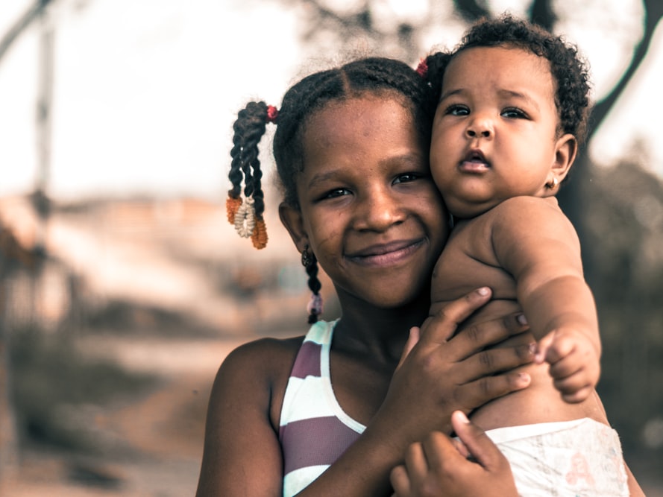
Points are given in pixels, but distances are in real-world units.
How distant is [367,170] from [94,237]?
17104 millimetres

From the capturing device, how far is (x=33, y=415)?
7876 mm

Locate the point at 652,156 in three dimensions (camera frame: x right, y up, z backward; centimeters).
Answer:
(305, 87, -779)

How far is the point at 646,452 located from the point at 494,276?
5202 millimetres

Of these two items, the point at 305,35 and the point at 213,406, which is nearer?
the point at 213,406

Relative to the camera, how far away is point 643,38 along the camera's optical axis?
13.8ft

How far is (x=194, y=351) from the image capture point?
46.3ft

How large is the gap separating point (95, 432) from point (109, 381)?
7.30ft

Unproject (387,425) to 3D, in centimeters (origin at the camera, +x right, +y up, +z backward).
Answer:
(11, -36, -166)

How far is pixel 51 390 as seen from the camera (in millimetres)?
8799

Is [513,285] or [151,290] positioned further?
[151,290]

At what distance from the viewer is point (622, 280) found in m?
7.60

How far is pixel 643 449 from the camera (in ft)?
20.5

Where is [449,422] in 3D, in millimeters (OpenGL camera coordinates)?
(231, -340, -1608)

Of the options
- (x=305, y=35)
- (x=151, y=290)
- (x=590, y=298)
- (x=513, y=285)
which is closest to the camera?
(x=590, y=298)

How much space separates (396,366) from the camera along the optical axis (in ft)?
6.74

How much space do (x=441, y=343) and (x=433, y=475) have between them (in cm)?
29

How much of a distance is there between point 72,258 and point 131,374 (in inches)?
185

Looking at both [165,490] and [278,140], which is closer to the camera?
[278,140]

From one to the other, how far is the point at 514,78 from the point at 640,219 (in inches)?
277

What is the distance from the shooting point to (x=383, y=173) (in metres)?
1.87

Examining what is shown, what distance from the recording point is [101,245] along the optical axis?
18061 mm

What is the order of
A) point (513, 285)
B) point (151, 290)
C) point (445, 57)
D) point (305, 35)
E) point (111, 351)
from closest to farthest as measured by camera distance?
point (513, 285)
point (445, 57)
point (305, 35)
point (111, 351)
point (151, 290)
